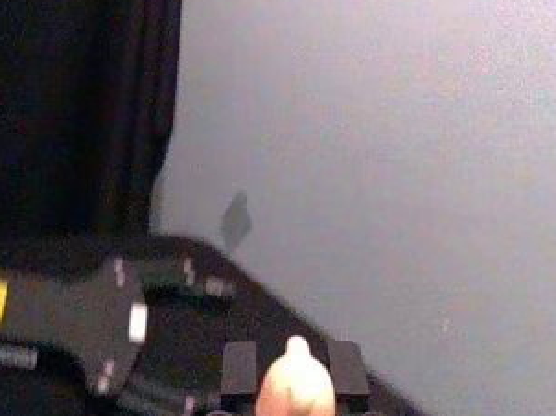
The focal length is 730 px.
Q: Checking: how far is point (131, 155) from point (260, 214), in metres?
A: 0.280 metres
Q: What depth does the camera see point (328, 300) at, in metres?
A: 0.722 metres
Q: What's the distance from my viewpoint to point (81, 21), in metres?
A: 0.974 metres
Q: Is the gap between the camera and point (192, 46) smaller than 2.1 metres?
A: Yes
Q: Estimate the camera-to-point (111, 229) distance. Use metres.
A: 1.036 metres
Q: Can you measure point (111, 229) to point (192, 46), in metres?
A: 0.285 metres
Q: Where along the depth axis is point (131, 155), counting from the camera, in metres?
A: 1.018 metres
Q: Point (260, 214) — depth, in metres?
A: 0.826 metres
